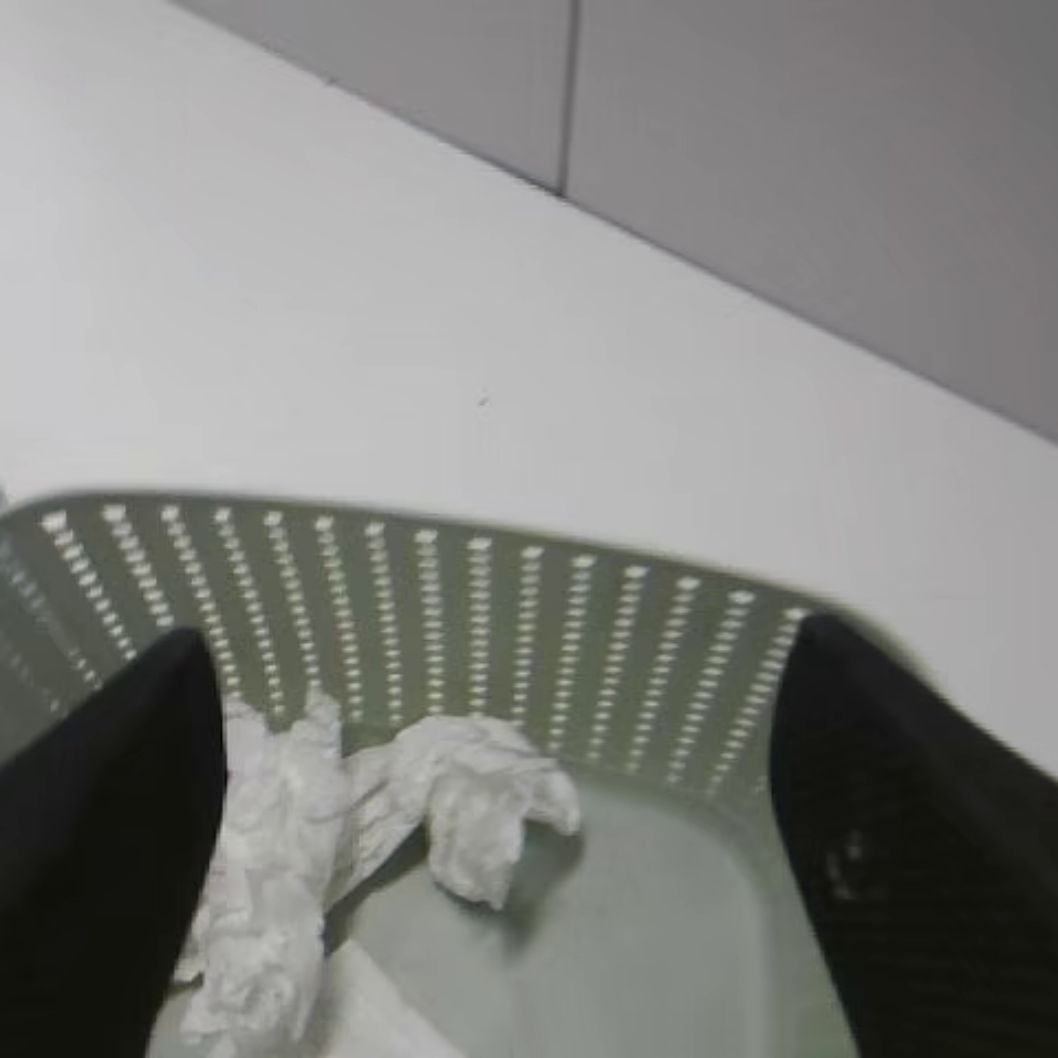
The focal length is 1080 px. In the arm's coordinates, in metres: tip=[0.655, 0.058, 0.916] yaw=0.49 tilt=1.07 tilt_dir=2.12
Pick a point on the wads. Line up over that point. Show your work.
Wads: pixel (355, 849)
Spot straight below the gripper: (575, 1015)
Gap right in the image ≈ -0.049 m
Gap up in the image ≈ 0.035 m
Image right, in the arm's axes = (cos(yaw), sin(yaw)) = (cos(0.49), sin(0.49)) = (0.882, 0.471)
Image up, in the arm's axes = (-sin(yaw), cos(yaw)) = (-0.471, 0.882)
Move = gap right · image right + gap up · image up = -0.049 · (0.882, 0.471) + 0.035 · (-0.471, 0.882) = (-0.060, 0.008) m
Target = tip + move = (0.655, 0.058) + (-0.060, 0.008) = (0.595, 0.066) m
Length of the move = √((-0.060)² + 0.008²) = 0.061 m
Already lined up (within 0.02 m)? 0.061 ≥ 0.02, so no
